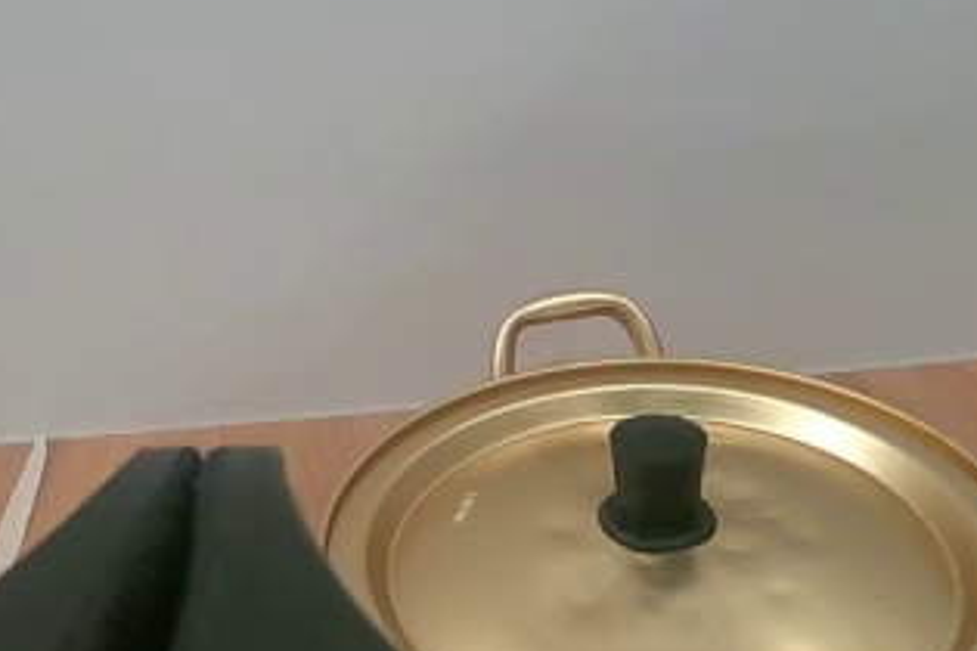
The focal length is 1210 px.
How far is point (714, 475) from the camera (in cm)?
31.3
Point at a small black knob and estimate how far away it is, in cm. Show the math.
Location: (655, 513)
Edge pixels: (657, 416), (657, 550)
Apparent size = 550 - 416 = 134 px
True size ≈ 3.1 cm
Distance from the camera = focal length · true size / apparent size = 1210 · 3.1 / 134 = 28.0 cm
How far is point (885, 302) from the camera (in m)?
0.50
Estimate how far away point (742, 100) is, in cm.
46.5
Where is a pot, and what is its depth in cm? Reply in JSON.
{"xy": [724, 587], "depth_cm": 27.1}
